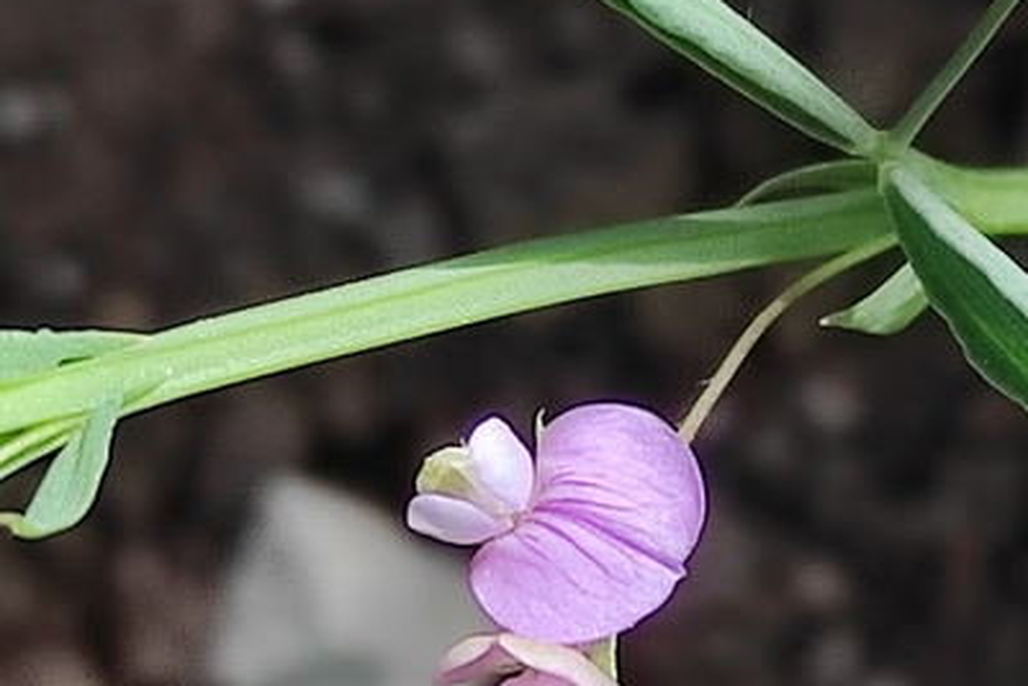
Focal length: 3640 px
Q1. How wide does the hand have to open to take the pink flower located at (569,520) (cm)? Number only.
A1. 1.0

Q2. Estimate depth: the flower petal located at (566,581). Give it in cm. Number only.
A2. 12.5

Q3. So how far is the pink flower located at (569,520) from the flower petal located at (566,581) (cm)? Number only.
A3. 0.2

